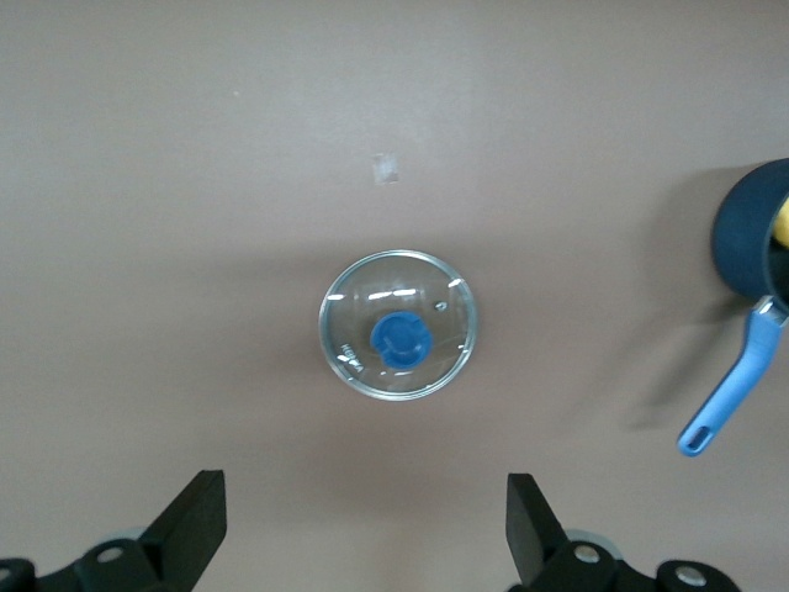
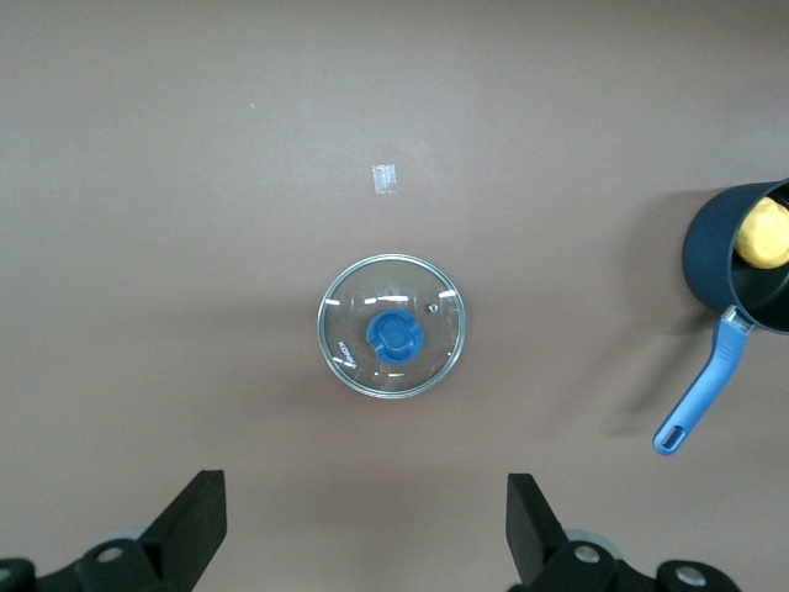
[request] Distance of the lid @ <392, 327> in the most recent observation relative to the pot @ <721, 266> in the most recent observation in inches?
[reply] 14.0 inches
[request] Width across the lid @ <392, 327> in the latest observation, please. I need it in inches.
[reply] 6.7 inches
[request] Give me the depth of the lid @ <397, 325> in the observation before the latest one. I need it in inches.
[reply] 18.9 inches
